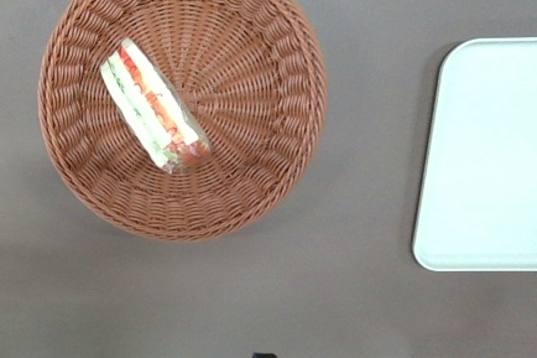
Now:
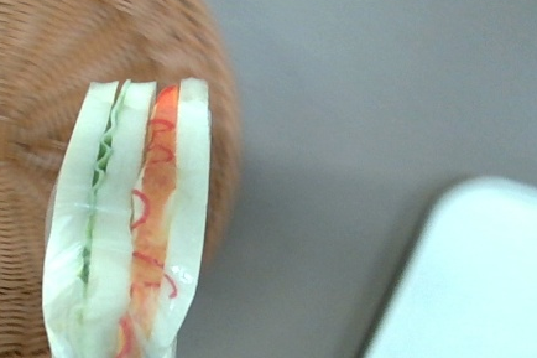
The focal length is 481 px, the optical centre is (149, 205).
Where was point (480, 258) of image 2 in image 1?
[478, 88]
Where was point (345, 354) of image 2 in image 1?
[413, 173]
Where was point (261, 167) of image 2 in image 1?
[333, 75]
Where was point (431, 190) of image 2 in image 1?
[436, 57]
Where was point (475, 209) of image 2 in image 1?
[466, 60]
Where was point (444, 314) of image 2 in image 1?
[467, 128]
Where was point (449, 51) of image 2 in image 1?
out of view
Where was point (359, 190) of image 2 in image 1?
[394, 70]
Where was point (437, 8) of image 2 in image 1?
out of view
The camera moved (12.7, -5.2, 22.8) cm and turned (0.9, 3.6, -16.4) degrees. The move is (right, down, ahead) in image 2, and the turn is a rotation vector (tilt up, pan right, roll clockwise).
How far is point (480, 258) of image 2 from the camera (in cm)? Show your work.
Match in image 1: (478, 88)
Lens distortion: small
With the camera's turn undone = (478, 88) rotated by (-0.9, -3.6, 16.4) degrees = (453, 190)
Parallax in y = 190 - 258 = -68 px
Pixels from centre = 190 - 205 = -15 px
Depth = (focal length * move down - pixels from centre * move ahead) / parallax = (481 * (-5.2) - (-15) * 22.8) / (-68) = (-2501.2 - (-342)) / (-68) = -2159.2 / (-68) = 31.8 cm
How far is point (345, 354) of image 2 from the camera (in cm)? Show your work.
Match in image 1: (413, 173)
Lens distortion: small
With the camera's turn undone = (413, 173) rotated by (-0.9, -3.6, 16.4) degrees = (373, 251)
Parallax in y = 251 - 354 = -103 px
Pixels from centre = 251 - 205 = 46 px
Depth = (focal length * move down - pixels from centre * move ahead) / parallax = (481 * (-5.2) - 46 * 22.8) / (-103) = (-2501.2 - 1048.8) / (-103) = -3550 / (-103) = 34.5 cm
